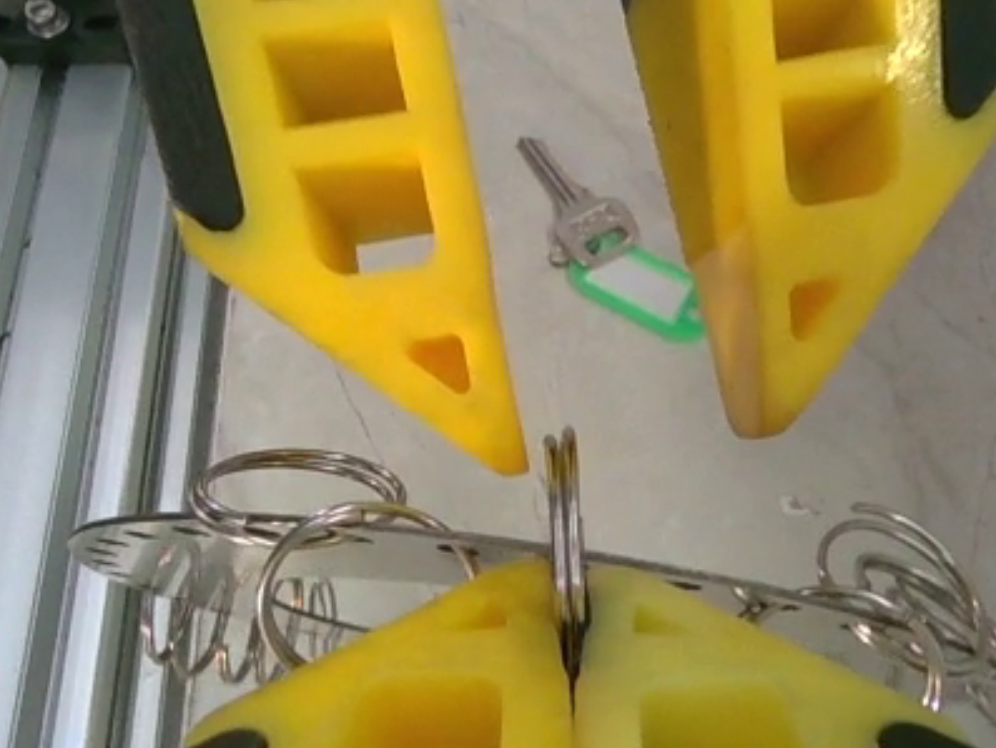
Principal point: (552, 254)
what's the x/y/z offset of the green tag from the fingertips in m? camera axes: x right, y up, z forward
(0.029, 0.024, 0.213)
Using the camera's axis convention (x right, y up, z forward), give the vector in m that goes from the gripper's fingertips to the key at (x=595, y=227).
(0.012, 0.044, 0.222)
